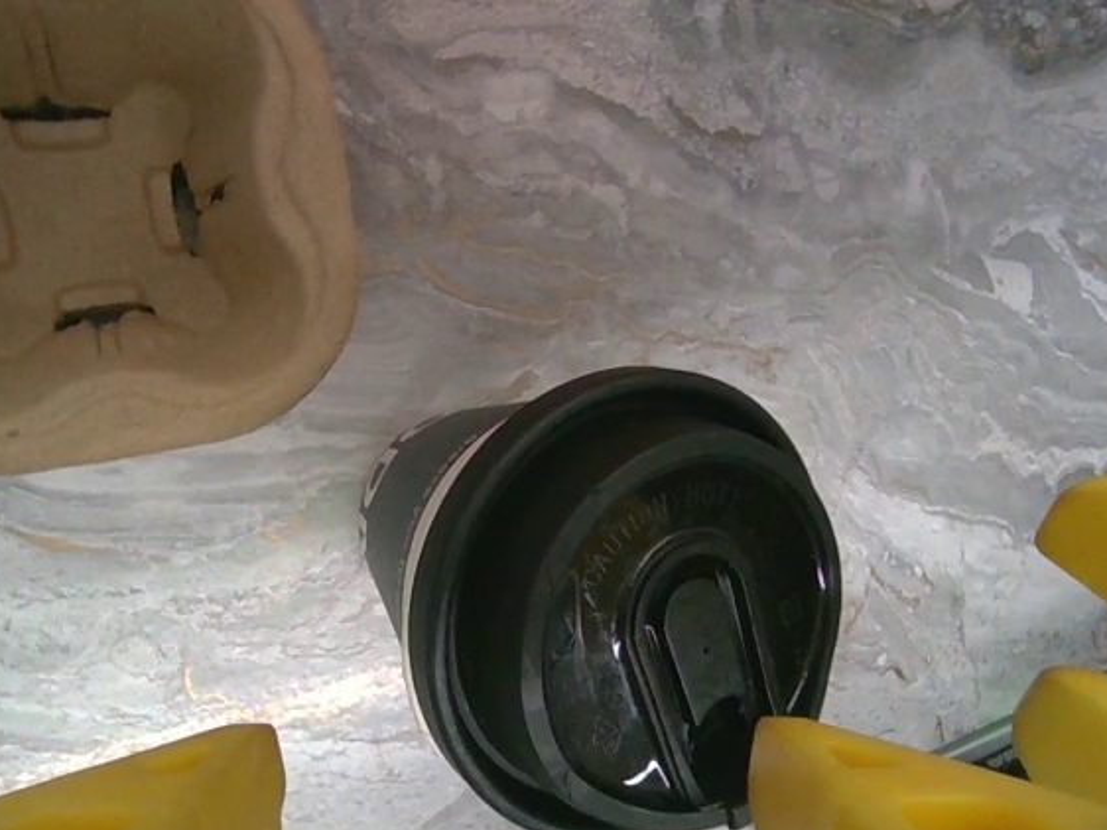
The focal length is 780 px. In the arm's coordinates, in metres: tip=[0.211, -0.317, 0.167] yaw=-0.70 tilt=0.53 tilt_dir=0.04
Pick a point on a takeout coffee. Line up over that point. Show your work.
Takeout coffee: at (621, 592)
Where the gripper would land: (429, 673)
Offset right in the image: about 0.030 m
Offset up in the image: about 0.012 m
Image right, in the arm's axes = (cos(yaw), sin(yaw)) = (cos(-0.70), sin(-0.70)) = (0.765, -0.644)
Image up, in the arm's axes = (-sin(yaw), cos(yaw)) = (0.644, 0.765)
Move = offset right * image right + offset up * image up = 0.030 * (0.765, -0.644) + 0.012 * (0.644, 0.765) = (0.031, -0.010) m
Target = tip + move = (0.211, -0.317) + (0.031, -0.010) = (0.242, -0.327) m
Distance to move = sqrt(0.031^2 + (-0.010)^2) = 0.033 m
Lined up before moving (within 0.02 m)? 0.033 >= 0.02, so no
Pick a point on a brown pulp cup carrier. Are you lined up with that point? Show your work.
Brown pulp cup carrier: at (79, 217)
Where the gripper would land: (429, 673)
Offset right in the image: about -0.056 m
Offset up in the image: about 0.087 m
Image right, in the arm's axes = (cos(yaw), sin(yaw)) = (cos(-0.70), sin(-0.70)) = (0.765, -0.644)
Image up, in the arm's axes = (-sin(yaw), cos(yaw)) = (0.644, 0.765)
Move = offset right * image right + offset up * image up = -0.056 * (0.765, -0.644) + 0.087 * (0.644, 0.765) = (0.013, 0.103) m
Target = tip + move = (0.211, -0.317) + (0.013, 0.103) = (0.224, -0.214) m
Distance to move = sqrt(0.013^2 + 0.103^2) = 0.104 m
Lined up (within 0.02 m)? 0.104 >= 0.02, so no
